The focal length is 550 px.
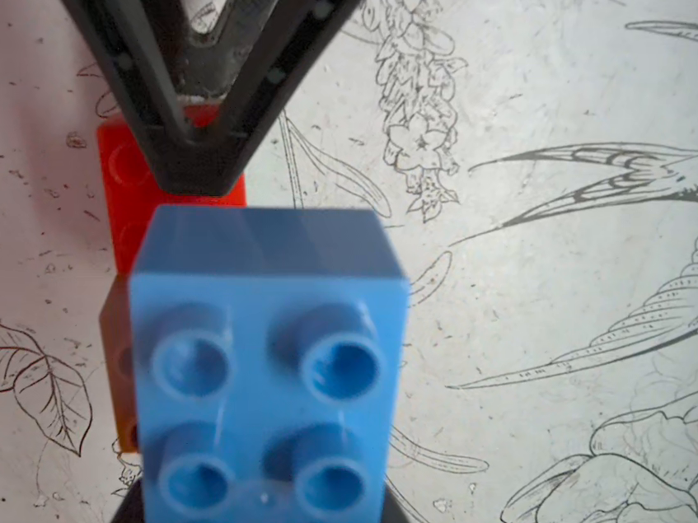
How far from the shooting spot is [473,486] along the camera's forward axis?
0.24 m

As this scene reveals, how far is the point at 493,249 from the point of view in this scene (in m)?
0.21

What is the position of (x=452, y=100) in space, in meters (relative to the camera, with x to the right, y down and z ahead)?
(0.032, -0.050, 0.184)

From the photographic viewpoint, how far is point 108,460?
20.8cm

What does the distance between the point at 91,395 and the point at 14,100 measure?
102 mm

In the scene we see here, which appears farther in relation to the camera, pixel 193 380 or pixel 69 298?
pixel 69 298

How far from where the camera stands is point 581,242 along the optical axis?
212 mm

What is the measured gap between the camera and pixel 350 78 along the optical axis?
0.572 feet

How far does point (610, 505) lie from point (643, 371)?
5.9 centimetres

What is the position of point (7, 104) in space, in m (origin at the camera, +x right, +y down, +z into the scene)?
(-0.107, -0.046, 0.155)

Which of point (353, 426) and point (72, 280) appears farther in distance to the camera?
point (72, 280)

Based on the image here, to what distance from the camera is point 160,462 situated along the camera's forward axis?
6.9 cm

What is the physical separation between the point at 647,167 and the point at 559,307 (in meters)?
0.05

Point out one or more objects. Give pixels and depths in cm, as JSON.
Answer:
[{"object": "blue brick", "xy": [263, 399], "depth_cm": 6.7}]

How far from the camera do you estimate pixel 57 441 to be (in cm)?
20.1

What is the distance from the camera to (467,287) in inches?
8.26

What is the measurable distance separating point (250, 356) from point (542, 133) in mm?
158

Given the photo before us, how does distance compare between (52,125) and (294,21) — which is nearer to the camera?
(294,21)
